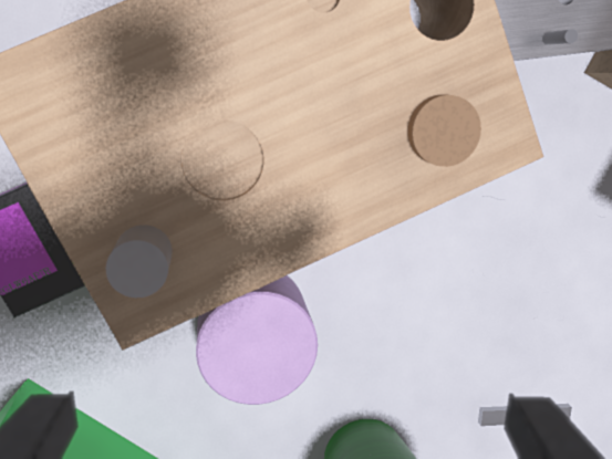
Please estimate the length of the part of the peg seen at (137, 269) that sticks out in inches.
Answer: 0.9 inches
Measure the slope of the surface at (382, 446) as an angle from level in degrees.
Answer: 82 deg
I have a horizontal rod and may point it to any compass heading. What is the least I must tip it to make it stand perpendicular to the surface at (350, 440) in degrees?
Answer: 8 deg
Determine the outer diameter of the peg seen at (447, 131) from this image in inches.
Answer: 1.2 inches
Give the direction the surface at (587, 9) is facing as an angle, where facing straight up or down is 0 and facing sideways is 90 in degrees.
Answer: 0 deg
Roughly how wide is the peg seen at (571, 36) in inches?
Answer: 0.3 inches
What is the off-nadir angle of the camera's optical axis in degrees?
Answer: 18 deg
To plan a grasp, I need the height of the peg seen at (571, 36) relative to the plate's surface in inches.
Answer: 0.8 inches
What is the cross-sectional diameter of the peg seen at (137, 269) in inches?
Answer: 0.9 inches
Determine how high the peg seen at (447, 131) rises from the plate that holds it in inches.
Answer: 0.3 inches
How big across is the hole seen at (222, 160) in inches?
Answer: 1.4 inches
